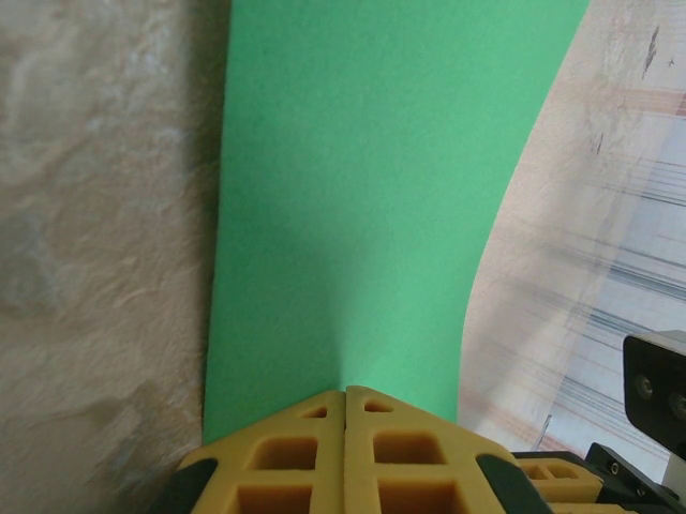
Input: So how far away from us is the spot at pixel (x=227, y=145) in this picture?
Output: Estimated at 5.1 cm.
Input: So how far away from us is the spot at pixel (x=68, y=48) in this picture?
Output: Estimated at 3.6 cm.
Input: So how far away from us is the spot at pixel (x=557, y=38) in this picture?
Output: Estimated at 11.8 cm.
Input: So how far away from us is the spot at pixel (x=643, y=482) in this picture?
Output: Estimated at 16.7 cm.
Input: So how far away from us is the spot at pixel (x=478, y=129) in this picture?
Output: Estimated at 10.2 cm.
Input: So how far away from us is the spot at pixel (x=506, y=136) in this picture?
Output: Estimated at 11.6 cm.
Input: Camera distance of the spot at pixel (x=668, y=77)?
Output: The camera is 32.5 cm from the spot at pixel (x=668, y=77).
